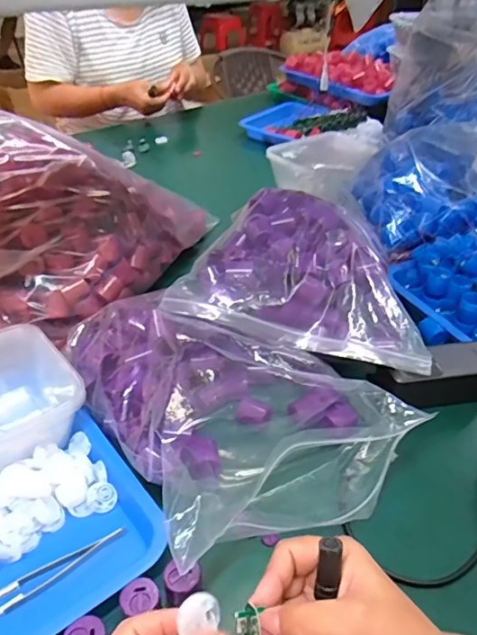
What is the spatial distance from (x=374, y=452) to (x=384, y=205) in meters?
0.436

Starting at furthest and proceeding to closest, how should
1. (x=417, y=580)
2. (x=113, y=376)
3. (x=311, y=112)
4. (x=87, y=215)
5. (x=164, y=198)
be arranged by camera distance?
(x=311, y=112) > (x=164, y=198) > (x=87, y=215) > (x=113, y=376) > (x=417, y=580)

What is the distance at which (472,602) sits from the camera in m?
0.395

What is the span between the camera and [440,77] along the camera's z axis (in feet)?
3.132

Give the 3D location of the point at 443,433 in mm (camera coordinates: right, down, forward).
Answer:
(229, 129, 545)

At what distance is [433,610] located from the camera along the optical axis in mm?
390

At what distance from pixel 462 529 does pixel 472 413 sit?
159 millimetres

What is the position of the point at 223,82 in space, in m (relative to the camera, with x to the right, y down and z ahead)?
(-0.063, -1.048, 2.332)

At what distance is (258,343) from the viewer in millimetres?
539

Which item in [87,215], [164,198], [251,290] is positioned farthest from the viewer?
[164,198]

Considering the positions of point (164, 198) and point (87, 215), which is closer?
point (87, 215)

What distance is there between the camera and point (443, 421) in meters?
0.559

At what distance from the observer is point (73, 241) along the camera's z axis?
601 millimetres

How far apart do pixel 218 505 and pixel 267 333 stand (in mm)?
186

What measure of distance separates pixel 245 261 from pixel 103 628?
1.221ft

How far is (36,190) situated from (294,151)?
0.467 m

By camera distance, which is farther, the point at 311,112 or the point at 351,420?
the point at 311,112

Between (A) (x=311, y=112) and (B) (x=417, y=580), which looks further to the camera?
(A) (x=311, y=112)

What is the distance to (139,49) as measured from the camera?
1.397 meters

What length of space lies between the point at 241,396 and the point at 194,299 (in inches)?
4.67

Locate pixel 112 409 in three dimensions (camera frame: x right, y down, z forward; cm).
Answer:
(-11.8, 8.8, 48.0)

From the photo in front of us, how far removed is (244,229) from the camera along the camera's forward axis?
0.632m

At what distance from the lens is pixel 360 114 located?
1.230 metres
